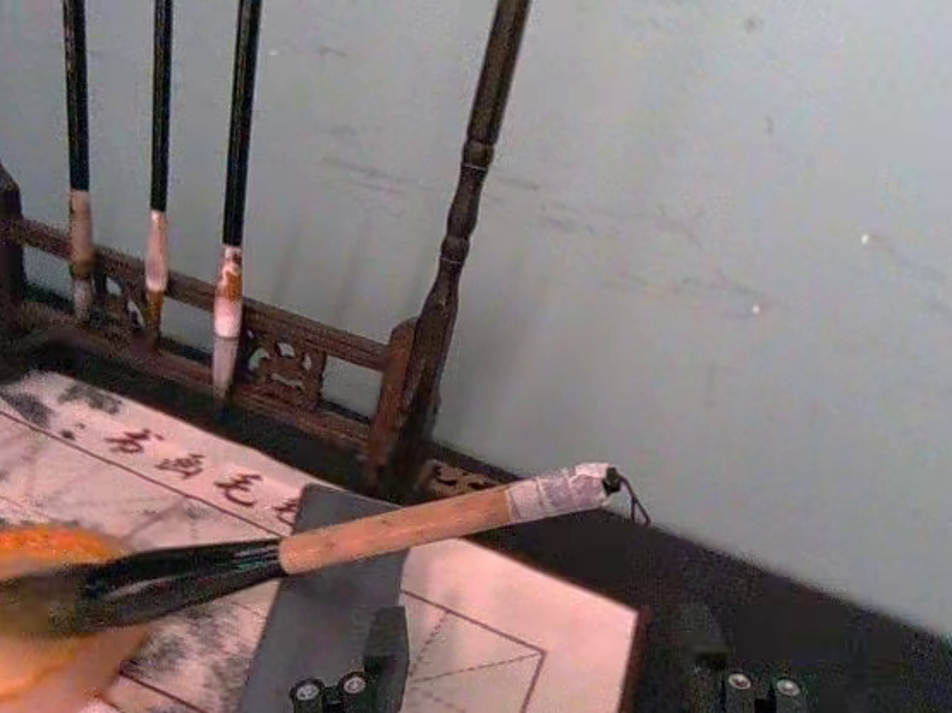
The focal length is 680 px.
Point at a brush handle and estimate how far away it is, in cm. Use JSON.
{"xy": [581, 488], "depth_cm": 21.3}
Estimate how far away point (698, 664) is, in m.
0.14
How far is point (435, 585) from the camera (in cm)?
34.1
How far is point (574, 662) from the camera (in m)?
0.32
